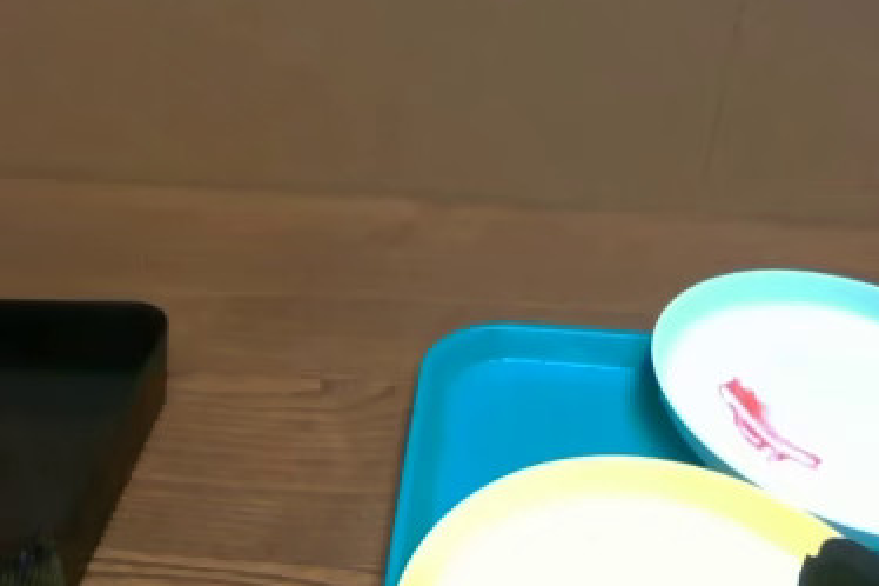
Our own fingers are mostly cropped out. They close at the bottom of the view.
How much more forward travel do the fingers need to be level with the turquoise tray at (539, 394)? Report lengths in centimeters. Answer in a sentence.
Moving straight along its axis, the tool tip reaches the level of the turquoise tray at (539, 394) after 26.6 centimeters.
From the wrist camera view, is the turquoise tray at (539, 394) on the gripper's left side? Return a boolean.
False
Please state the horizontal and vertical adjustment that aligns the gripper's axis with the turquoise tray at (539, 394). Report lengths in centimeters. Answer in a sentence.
The alignment correction needed for the turquoise tray at (539, 394) in the gripper frame is 5.5 centimeters right and 14.5 centimeters down.
